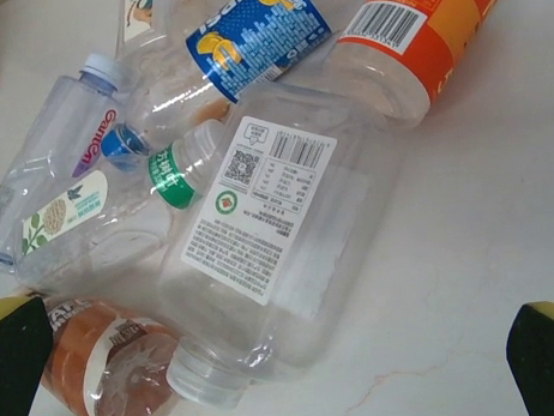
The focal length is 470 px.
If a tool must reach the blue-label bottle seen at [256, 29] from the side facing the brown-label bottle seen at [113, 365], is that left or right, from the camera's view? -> left
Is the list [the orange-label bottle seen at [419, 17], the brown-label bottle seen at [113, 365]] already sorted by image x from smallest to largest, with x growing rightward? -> no
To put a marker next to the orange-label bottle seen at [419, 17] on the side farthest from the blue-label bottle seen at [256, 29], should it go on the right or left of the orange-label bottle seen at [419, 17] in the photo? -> right
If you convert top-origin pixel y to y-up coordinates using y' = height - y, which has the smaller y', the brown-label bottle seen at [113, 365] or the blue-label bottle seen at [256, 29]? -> the brown-label bottle
